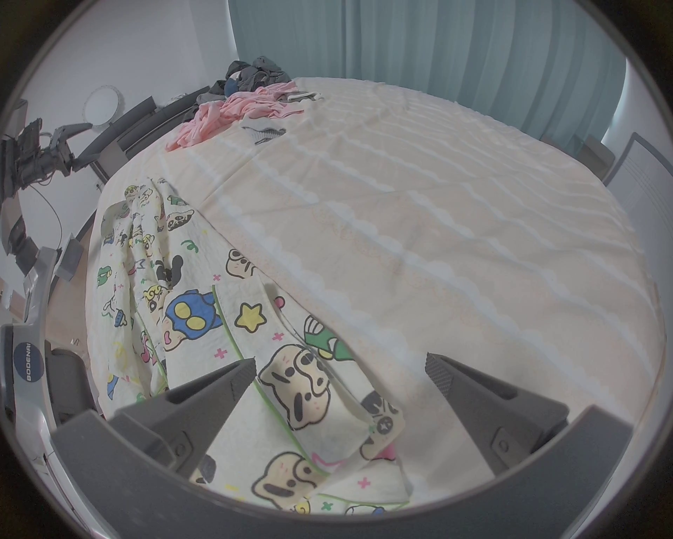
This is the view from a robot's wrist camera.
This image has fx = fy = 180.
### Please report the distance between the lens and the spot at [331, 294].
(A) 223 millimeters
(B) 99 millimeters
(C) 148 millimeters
(C)

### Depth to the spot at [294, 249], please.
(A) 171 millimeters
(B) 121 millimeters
(A)

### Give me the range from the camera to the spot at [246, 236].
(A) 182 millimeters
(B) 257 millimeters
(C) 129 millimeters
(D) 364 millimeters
(A)

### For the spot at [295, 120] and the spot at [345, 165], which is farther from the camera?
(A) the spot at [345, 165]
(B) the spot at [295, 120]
(B)

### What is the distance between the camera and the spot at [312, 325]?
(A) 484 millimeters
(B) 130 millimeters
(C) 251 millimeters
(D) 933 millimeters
(B)

